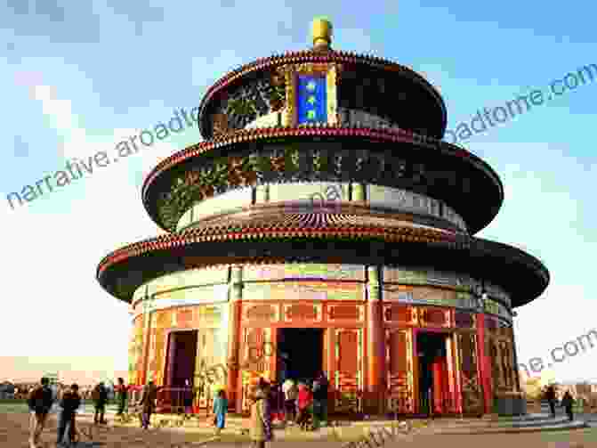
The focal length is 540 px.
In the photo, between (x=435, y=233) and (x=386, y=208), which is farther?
(x=386, y=208)

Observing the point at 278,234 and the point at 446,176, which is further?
the point at 446,176

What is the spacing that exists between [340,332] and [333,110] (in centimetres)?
855

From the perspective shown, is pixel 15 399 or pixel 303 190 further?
pixel 15 399

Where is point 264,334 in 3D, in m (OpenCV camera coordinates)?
(-0.98, 3.21, 15.63)

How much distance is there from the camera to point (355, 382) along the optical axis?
15280 mm

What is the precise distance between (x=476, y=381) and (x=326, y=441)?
6.54 metres

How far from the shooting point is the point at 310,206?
18.0 metres

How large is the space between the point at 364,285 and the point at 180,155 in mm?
8070

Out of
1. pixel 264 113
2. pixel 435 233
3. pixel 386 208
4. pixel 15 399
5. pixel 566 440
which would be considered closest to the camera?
pixel 566 440

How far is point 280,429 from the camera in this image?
13118 mm

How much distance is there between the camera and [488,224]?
24.3 metres

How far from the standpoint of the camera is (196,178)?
1992cm

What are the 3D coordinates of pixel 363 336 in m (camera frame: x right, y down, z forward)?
(1.88, 3.25, 15.58)

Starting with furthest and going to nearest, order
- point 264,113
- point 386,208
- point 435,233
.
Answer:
point 264,113, point 386,208, point 435,233

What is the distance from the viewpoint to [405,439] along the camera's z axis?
41.3ft

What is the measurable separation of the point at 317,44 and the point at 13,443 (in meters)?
19.2

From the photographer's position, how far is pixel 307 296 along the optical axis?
52.2 ft

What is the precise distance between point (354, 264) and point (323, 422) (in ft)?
15.6

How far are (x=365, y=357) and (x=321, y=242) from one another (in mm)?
3552

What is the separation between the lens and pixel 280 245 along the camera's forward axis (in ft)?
53.7

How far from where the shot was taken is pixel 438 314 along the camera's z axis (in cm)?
1653

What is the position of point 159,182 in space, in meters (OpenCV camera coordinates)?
(-5.40, -1.63, 20.91)
